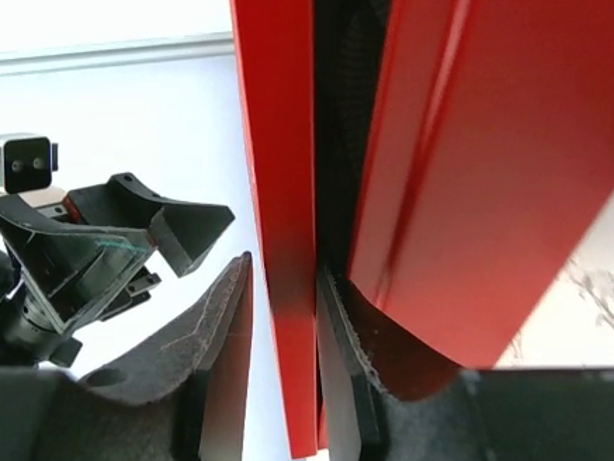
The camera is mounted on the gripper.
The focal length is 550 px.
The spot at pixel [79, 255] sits thirty-four centimetres from the camera.
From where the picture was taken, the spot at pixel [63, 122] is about seventy-nine centimetres away.
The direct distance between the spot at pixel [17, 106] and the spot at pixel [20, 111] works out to one centimetre.
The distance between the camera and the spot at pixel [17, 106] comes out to seventy-eight centimetres.
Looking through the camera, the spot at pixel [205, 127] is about eighty-three centimetres away.
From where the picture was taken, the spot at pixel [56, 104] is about seventy-nine centimetres away.
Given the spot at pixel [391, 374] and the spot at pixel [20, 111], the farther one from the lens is the spot at pixel [20, 111].
